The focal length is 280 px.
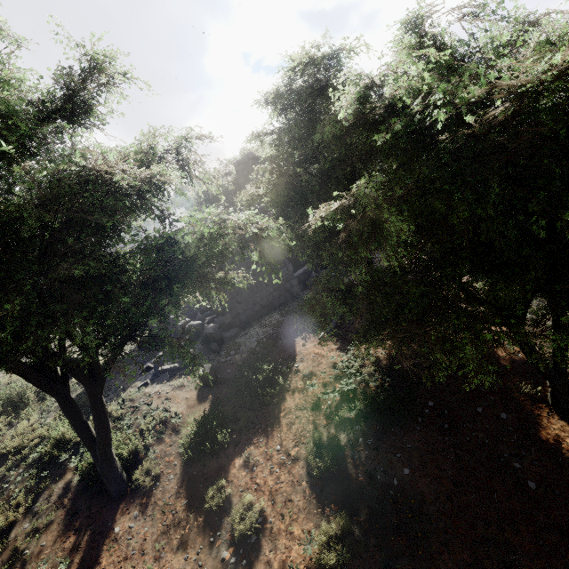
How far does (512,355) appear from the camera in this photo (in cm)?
750

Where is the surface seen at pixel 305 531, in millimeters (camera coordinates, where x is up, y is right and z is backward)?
(-4488, 380, -5176)

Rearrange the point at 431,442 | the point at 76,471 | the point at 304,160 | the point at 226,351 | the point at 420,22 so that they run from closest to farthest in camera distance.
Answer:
the point at 420,22 → the point at 431,442 → the point at 76,471 → the point at 304,160 → the point at 226,351

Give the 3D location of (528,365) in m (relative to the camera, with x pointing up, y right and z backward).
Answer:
(-2.05, 6.15, -7.17)

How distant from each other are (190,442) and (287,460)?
257cm

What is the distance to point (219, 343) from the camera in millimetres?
11695

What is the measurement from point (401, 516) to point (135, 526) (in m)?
5.39

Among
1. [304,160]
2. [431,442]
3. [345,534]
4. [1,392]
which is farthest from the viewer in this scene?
[1,392]

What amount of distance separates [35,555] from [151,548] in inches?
103

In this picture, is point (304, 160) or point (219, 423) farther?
point (304, 160)

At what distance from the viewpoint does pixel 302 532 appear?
5.35 meters

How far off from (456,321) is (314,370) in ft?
18.1

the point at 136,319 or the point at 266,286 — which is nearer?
the point at 136,319

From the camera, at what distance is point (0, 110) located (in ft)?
13.3

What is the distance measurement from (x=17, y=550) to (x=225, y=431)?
477 centimetres

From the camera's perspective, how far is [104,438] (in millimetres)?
6223

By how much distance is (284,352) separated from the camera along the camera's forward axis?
390 inches

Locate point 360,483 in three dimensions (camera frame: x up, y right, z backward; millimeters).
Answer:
(-4032, 1543, -5773)

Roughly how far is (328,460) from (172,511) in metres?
3.49

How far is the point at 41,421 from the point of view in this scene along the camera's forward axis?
30.7ft

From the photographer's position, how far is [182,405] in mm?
8758

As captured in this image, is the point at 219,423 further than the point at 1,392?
No

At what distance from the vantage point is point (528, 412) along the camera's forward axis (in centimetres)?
615
